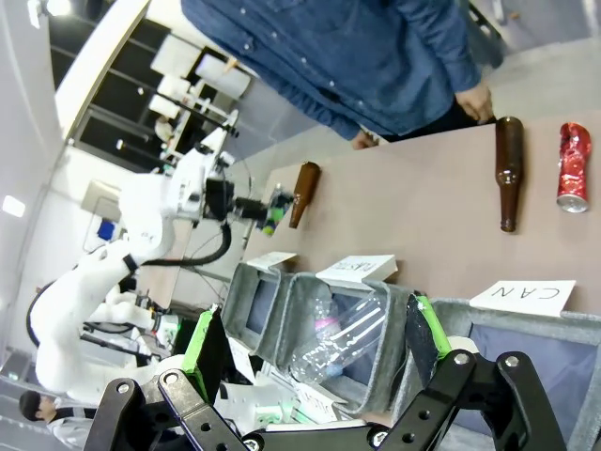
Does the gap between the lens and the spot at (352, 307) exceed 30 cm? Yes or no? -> Yes
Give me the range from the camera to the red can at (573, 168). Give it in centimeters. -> 36.9 cm
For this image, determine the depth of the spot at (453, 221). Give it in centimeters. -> 57.2 cm
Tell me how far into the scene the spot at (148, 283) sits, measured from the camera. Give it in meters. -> 2.180 m
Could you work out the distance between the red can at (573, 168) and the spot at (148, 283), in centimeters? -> 234.9 cm
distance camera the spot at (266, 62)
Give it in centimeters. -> 69.4 cm
